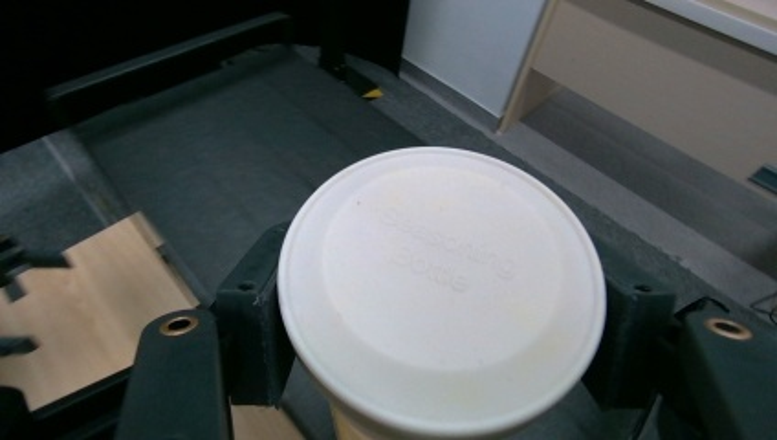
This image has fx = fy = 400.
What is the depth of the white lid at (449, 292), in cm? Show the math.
Physical span ≈ 6.0 cm
Edge pixels: (279, 292), (605, 292)
Span in pixels = 605 - 279 = 326 px
Distance from the camera = focal length · physical span / span in pixels = 400 · 6.0 / 326 = 7.4 cm
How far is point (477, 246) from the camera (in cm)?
8.0
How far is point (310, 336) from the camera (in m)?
0.069
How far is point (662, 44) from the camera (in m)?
1.282
